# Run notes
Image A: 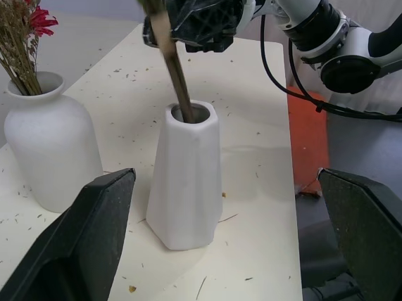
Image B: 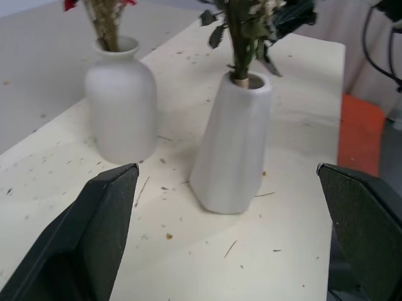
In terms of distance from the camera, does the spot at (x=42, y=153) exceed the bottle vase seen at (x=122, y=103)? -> Yes
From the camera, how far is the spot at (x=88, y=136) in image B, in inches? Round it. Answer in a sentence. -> I'd estimate 14 inches.
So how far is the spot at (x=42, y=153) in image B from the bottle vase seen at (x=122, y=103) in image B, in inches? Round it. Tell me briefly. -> Estimated: 5 inches.
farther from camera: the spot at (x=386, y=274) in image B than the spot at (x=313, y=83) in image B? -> No
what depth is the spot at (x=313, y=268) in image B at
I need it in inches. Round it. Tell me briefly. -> 10 inches.
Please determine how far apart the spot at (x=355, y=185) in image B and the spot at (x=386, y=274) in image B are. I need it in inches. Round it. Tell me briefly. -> 1 inch or so.
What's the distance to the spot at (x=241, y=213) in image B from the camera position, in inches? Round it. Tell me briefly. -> Close to 11 inches.
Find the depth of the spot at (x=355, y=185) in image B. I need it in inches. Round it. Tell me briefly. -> Close to 3 inches.
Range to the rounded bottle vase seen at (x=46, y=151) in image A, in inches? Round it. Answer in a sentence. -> It's 9 inches away.
